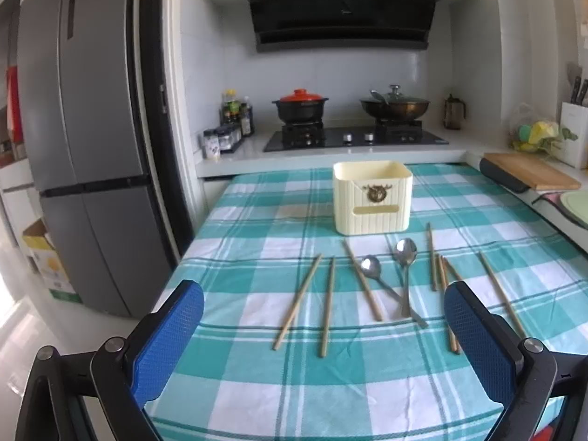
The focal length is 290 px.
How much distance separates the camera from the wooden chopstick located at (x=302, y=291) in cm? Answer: Roughly 44.9 centimetres.
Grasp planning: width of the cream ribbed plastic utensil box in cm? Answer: Roughly 16.0 centimetres.
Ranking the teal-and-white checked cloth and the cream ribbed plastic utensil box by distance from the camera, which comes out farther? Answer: The cream ribbed plastic utensil box.
